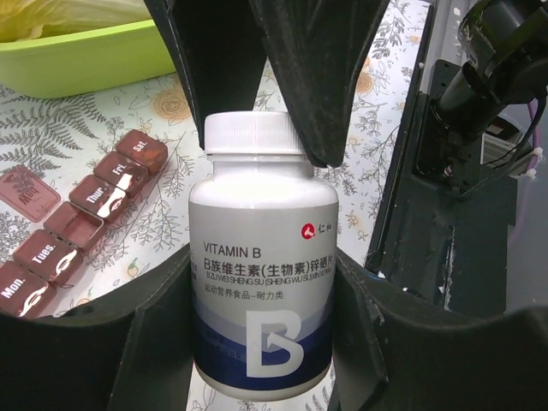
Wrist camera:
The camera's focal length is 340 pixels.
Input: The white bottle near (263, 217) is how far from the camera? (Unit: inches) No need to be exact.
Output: 4 in.
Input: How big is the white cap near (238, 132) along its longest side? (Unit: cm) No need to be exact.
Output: 3 cm.
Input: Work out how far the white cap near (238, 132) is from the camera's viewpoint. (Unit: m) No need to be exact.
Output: 0.10 m.
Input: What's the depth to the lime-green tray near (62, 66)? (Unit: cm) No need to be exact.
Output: 29 cm.
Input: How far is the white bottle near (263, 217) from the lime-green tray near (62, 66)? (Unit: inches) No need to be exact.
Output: 12 in.
